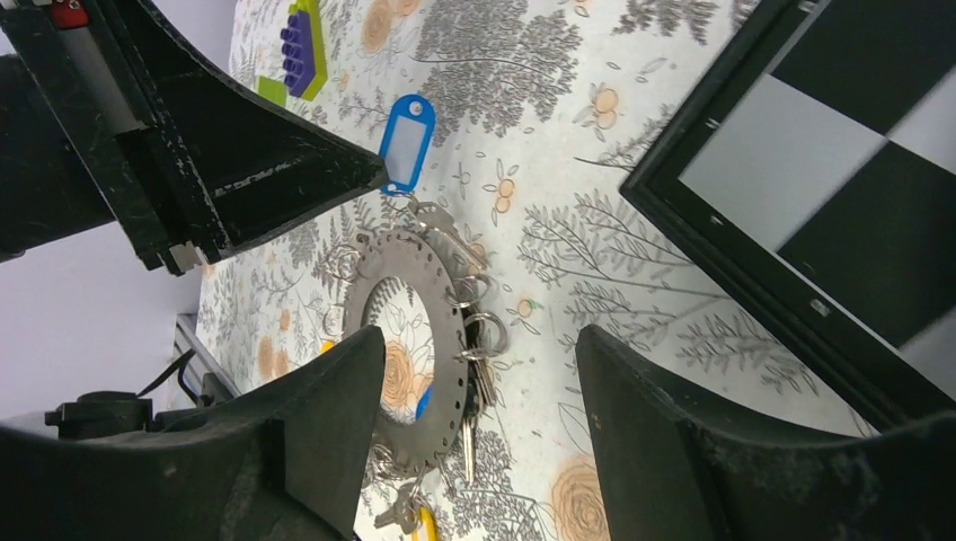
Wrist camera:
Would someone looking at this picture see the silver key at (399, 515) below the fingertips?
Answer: Yep
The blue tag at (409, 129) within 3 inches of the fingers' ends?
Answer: Nope
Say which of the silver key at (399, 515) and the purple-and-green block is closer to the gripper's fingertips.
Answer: The silver key
